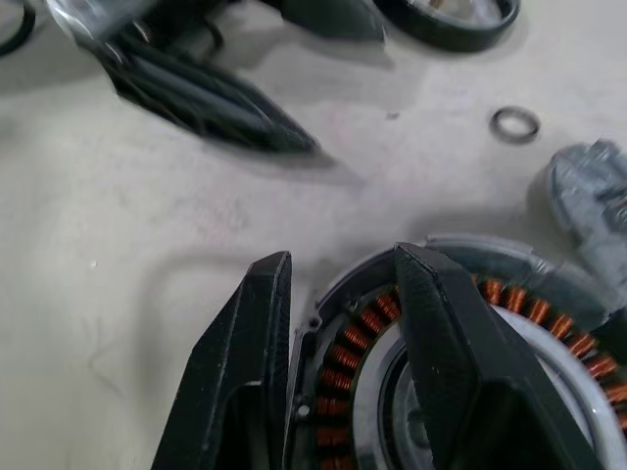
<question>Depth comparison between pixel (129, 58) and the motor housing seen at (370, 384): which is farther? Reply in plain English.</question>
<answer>Probably pixel (129, 58).</answer>
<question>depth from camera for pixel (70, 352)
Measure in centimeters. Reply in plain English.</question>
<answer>Estimated at 11.9 centimeters.</answer>
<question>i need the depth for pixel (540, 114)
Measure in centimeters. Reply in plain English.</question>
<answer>Depth: 17.2 centimeters.</answer>
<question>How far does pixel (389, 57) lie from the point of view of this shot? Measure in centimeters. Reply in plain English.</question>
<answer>The depth is 19.3 centimeters.</answer>
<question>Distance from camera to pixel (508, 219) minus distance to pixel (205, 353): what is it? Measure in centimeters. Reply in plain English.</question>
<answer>Something like 7.9 centimeters.</answer>
